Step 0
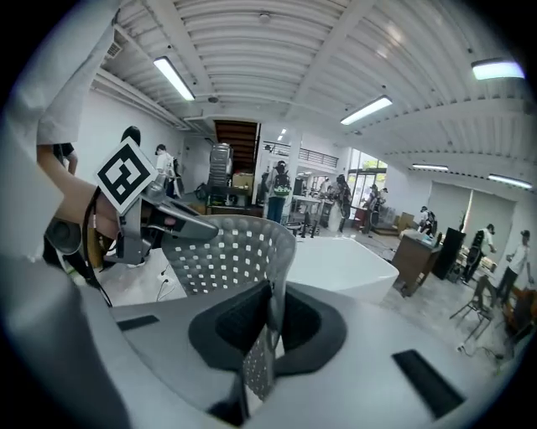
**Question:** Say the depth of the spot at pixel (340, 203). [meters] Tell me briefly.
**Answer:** 3.23 metres, roughly.

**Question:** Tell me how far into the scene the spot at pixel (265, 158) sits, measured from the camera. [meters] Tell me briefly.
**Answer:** Somewhere near 3.75 metres.

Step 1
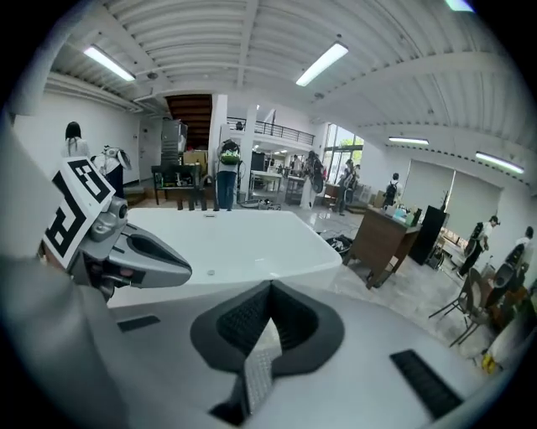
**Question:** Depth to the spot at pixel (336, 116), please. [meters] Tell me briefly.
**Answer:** Approximately 2.86 metres.

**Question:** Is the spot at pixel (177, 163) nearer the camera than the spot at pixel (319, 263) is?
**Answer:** Nope.

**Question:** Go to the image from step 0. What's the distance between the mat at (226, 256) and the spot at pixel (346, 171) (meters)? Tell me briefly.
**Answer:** About 7.05 metres, straight-line.

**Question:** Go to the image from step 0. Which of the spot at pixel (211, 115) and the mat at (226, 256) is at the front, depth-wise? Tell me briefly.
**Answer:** That's the mat at (226, 256).

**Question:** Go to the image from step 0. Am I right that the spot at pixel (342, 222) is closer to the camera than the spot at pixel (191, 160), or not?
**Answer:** Yep.

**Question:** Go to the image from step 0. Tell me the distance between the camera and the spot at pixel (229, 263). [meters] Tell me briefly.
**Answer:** Maybe 0.19 metres.

